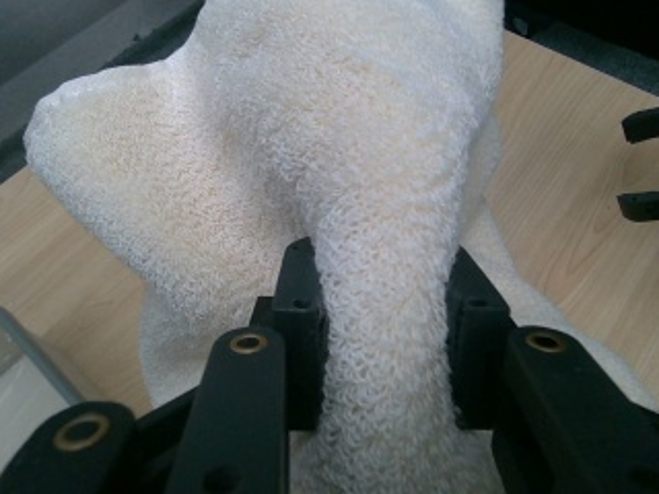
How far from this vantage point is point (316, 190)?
0.089m

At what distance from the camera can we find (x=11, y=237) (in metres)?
0.404

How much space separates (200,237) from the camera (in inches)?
4.24

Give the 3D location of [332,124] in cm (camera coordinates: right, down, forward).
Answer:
(0.1, -2.4, 8.9)

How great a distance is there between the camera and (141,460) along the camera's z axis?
0.062m

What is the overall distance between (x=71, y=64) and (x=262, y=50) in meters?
1.591

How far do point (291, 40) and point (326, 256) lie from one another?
0.162ft

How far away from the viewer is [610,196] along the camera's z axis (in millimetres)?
392

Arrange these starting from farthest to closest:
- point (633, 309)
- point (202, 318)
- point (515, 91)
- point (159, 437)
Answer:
point (515, 91) > point (633, 309) > point (202, 318) > point (159, 437)

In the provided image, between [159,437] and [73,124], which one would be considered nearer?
[159,437]

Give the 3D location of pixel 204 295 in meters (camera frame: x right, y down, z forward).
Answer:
(-0.029, 0.011, 0.103)

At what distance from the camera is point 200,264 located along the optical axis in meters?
0.104

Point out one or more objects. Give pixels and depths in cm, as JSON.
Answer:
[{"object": "towel", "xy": [322, 175], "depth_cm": 8.8}]

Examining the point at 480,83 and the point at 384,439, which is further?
the point at 480,83

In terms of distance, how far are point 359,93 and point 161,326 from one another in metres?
0.071

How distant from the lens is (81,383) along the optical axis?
0.956ft

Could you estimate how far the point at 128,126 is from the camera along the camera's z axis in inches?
4.66
